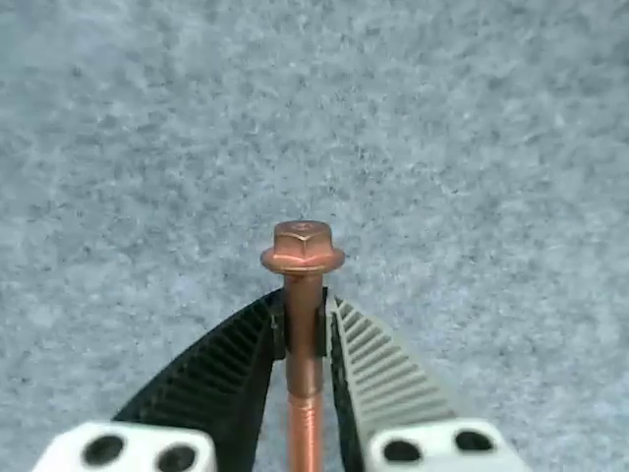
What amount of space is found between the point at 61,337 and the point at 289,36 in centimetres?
11.4

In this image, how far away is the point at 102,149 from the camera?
0.389 feet

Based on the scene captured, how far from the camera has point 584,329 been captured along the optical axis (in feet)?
0.44

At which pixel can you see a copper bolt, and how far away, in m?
(303, 258), 0.108 m

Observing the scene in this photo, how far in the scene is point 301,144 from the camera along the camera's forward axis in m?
0.12

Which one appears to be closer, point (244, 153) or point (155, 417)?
point (155, 417)

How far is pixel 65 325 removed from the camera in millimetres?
140

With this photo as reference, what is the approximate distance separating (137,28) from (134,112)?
2.0 centimetres

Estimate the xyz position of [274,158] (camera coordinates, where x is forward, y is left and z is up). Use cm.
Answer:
(11.9, 0.9, 1.9)

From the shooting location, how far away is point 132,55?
11.0 centimetres

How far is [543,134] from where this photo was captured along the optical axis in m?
0.11

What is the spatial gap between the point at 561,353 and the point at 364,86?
0.334 feet

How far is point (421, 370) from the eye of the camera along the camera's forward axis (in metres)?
0.09

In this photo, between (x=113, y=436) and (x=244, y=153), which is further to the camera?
(x=244, y=153)

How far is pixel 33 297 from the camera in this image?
0.446ft

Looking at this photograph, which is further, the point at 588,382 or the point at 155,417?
the point at 588,382

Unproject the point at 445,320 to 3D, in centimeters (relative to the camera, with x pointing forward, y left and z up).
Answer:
(13.5, -4.1, -2.7)

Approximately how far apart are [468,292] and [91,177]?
0.364 ft
